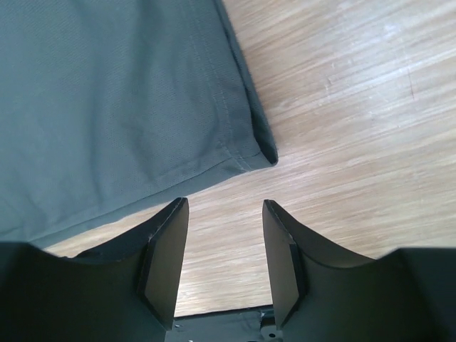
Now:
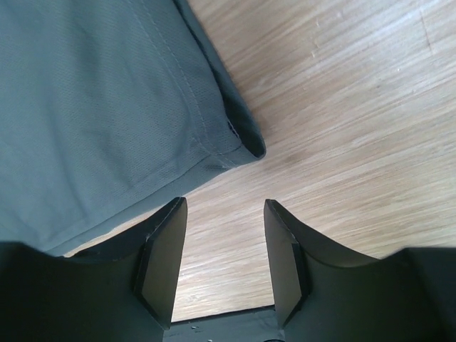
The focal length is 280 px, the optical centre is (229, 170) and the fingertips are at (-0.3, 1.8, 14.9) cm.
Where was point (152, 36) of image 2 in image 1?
[200, 55]
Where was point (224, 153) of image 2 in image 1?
[245, 157]
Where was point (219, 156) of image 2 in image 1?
[239, 159]
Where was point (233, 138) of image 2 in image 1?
[254, 145]
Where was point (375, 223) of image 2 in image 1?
[358, 234]
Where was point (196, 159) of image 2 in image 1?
[217, 160]
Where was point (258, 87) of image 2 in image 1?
[279, 108]
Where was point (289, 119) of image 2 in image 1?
[300, 136]
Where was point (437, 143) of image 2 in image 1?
[412, 170]
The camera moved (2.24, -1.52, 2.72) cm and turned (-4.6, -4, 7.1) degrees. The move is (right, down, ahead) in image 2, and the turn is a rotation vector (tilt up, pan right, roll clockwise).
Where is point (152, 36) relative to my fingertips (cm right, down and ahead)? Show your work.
Match in image 1: (200, 55)
Lens distortion: small
Corrected for the turn = (200, 55) rotated by (4.6, 4, -7.1) degrees = (203, 32)
Disparity in x = 203 - 152 = 51 px
Pixels from centre = 203 - 229 = -26 px
Depth = (focal length * move right - pixels from centre * move ahead) / disparity = (280 * 2.24 - (-26) * 2.72) / 51 = (627.2 - (-70.72)) / 51 = 697.92 / 51 = 13.7 cm
Right of the camera = (x - centre x) * depth / focal length = (152 - 229) * 13.7 / 280 = -3.8 cm
Down from the camera = (y - centre y) * depth / focal length = (36 - 170) * 13.7 / 280 = -6.6 cm
From the fingertips = (right, down, depth) - fingertips = (-3.8, -6.6, 13.7) - (-0.3, 1.8, 14.9) = (-3.5, -8.4, -1.2) cm
If I closed now, would that point be between the fingertips? no
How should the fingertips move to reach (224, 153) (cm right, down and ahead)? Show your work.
Match in image 1: (245, 157)
Lens distortion: small
Corrected for the turn = (245, 157) rotated by (4.6, 4, -7.1) degrees = (262, 131)
Disparity in x = 262 - 224 = 38 px
Pixels from centre = 262 - 229 = 33 px
Depth = (focal length * move right - pixels from centre * move ahead) / disparity = (280 * 2.24 - 33 * 2.72) / 38 = (627.2 - 89.76) / 38 = 537.44 / 38 = 14.1 cm
Right of the camera = (x - centre x) * depth / focal length = (224 - 229) * 14.1 / 280 = -0.3 cm
Down from the camera = (y - centre y) * depth / focal length = (153 - 170) * 14.1 / 280 = -0.9 cm
From the fingertips = (right, down, depth) - fingertips = (-0.3, -0.9, 14.1) - (-0.3, 1.8, 14.9) = (0.0, -2.7, -0.8) cm
If I closed now, would that point be between the fingertips? no
